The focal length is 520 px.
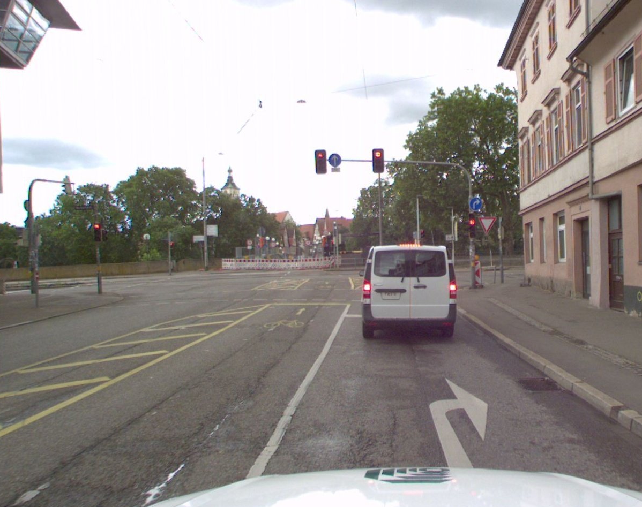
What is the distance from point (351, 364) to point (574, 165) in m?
11.5

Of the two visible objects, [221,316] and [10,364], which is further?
[221,316]

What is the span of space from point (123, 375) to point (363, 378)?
3452 mm

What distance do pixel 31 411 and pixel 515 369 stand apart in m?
6.02

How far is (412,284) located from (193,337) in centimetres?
484

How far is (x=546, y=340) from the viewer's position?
28.9 ft

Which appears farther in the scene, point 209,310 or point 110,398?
point 209,310

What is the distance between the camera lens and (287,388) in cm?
662

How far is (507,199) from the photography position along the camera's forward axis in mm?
52189

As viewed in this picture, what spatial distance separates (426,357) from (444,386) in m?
1.90

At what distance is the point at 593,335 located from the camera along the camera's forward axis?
9232 millimetres

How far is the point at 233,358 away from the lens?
28.9ft

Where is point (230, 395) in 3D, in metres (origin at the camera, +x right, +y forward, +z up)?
(-1.02, 6.37, -1.68)

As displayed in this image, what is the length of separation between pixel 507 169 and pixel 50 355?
144 ft

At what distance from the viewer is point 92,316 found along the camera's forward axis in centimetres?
1763

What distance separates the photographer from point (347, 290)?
22.9 meters

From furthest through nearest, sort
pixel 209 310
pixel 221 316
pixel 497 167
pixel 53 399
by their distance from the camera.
1. pixel 497 167
2. pixel 209 310
3. pixel 221 316
4. pixel 53 399

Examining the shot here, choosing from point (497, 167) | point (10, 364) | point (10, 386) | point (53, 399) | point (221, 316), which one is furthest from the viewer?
point (497, 167)

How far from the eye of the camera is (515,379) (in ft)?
21.6

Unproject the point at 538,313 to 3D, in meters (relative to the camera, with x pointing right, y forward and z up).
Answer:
(5.85, 13.04, -1.57)

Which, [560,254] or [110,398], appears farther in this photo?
[560,254]

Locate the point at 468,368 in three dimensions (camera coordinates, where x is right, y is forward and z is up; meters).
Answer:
(2.20, 7.33, -1.68)

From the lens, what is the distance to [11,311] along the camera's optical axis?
19688 millimetres
